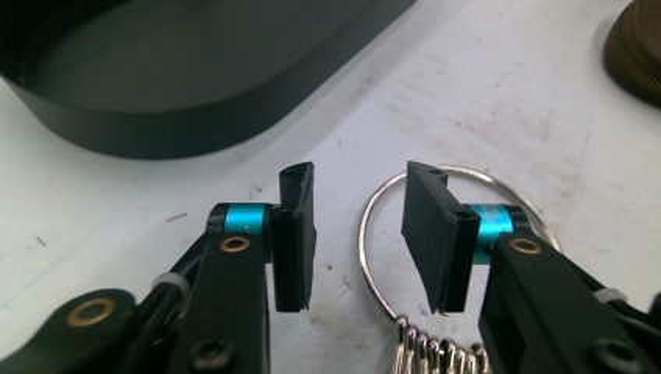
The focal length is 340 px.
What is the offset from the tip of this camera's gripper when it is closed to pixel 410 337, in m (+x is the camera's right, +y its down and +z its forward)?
(0.019, 0.046, 0.007)

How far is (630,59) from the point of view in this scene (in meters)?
0.207

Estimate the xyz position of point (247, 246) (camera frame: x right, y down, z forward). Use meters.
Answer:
(-0.017, 0.013, 0.071)

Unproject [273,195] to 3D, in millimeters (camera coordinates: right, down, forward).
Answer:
(-25, 4, 147)

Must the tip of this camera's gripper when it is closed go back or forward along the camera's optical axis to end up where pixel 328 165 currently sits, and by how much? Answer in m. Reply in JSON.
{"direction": "forward", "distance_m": 0.045}

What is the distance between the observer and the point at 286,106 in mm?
166

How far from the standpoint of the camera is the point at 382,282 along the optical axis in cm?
13.2

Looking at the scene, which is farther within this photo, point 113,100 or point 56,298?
point 113,100

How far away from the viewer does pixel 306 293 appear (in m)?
0.087

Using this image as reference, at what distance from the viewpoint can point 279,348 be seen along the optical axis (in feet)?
0.379

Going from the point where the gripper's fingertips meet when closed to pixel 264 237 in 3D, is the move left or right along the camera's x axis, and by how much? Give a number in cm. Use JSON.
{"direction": "left", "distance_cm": 2.5}

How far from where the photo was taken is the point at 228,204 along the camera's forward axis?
85mm

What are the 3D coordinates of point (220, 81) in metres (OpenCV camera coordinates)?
(-0.059, -0.056, 0.179)

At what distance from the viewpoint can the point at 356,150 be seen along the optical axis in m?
0.165

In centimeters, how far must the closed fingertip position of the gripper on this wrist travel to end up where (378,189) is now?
4.3

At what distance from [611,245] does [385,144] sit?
11.2 centimetres

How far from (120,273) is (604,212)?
213mm

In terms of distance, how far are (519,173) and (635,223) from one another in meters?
0.056

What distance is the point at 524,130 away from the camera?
0.609 ft

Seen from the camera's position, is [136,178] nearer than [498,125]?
Yes

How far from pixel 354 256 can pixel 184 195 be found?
75 mm

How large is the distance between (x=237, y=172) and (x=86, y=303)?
9.8 cm

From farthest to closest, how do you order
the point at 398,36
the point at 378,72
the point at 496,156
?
the point at 398,36
the point at 378,72
the point at 496,156

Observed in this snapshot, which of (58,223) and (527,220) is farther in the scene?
(58,223)

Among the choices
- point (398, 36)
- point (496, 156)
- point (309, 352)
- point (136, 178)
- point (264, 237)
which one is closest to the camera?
point (264, 237)

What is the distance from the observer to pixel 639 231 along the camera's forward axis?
0.518 ft

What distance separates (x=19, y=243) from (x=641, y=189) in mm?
279
